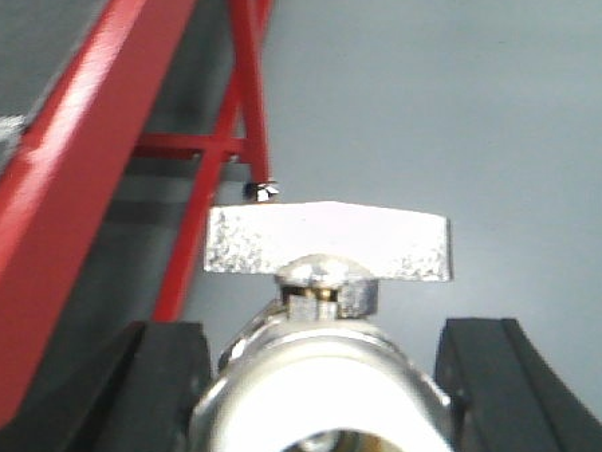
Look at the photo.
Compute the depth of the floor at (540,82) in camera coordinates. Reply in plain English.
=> 171.4 centimetres, roughly.
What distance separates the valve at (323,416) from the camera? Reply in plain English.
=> Approximately 9.9 centimetres.
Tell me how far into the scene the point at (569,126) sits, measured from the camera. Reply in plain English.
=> Depth: 160.2 centimetres.
